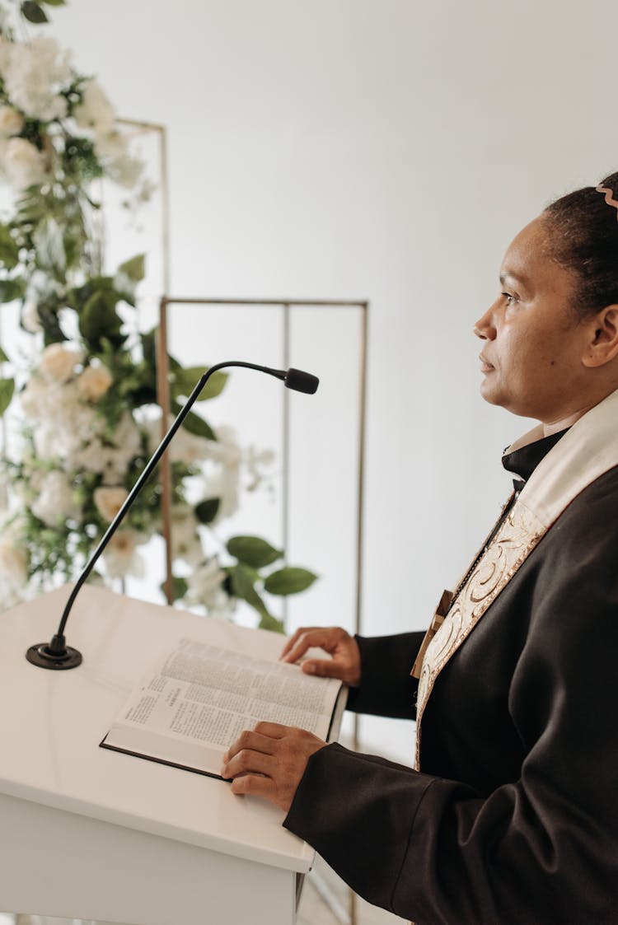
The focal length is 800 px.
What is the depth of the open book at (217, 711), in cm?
111.6
